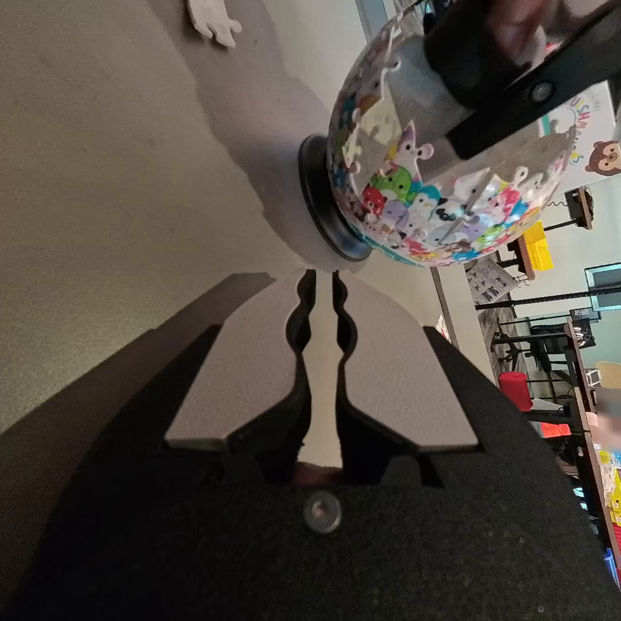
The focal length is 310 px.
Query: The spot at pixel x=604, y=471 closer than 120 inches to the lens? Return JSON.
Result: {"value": true}
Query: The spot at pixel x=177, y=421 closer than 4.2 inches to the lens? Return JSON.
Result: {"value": true}
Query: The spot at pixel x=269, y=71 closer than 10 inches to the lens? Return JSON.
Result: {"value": true}
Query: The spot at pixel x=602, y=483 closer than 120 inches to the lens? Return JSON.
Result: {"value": true}
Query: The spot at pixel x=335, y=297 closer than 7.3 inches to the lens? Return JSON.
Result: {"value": true}
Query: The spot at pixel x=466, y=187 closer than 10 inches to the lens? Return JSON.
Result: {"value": true}
